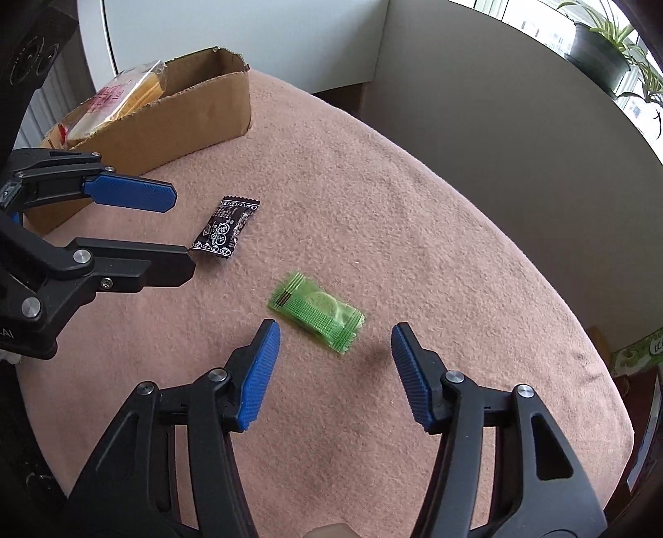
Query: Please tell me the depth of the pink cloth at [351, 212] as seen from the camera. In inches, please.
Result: 6.5
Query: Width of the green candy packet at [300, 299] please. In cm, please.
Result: 2.2
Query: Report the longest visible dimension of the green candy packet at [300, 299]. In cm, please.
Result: 4.9
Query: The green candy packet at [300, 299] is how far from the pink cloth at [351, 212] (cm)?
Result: 6.9
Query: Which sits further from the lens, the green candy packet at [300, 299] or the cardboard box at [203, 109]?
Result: cardboard box
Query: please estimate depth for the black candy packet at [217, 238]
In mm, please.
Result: 137
